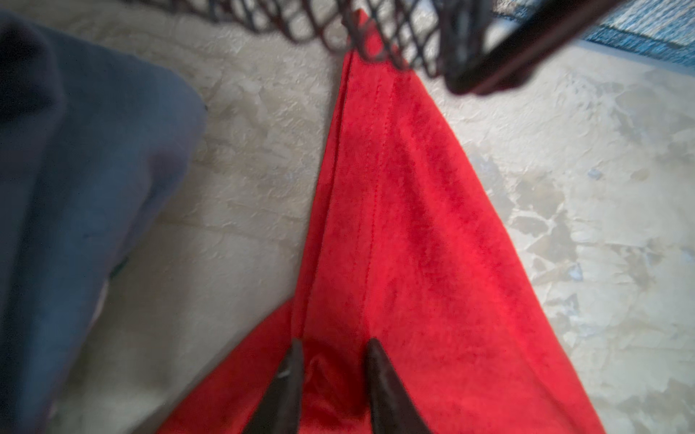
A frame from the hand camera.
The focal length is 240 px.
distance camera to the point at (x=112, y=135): 61 millimetres
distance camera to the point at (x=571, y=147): 135 millimetres
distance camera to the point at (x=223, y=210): 106 millimetres
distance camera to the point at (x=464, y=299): 106 millimetres
